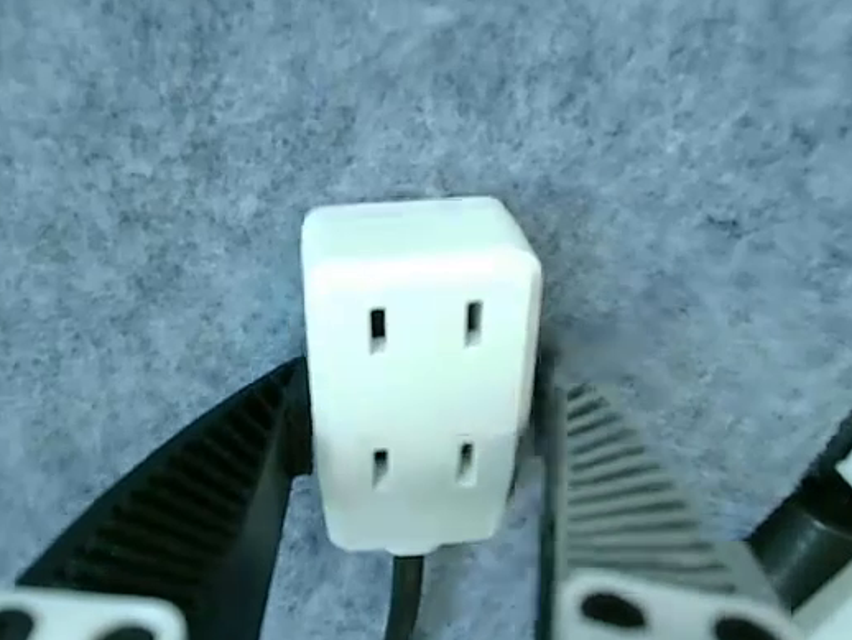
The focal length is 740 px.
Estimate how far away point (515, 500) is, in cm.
13.6
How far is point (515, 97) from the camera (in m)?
0.10
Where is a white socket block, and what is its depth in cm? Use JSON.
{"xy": [425, 290], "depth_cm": 9.6}
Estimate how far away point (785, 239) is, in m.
0.11
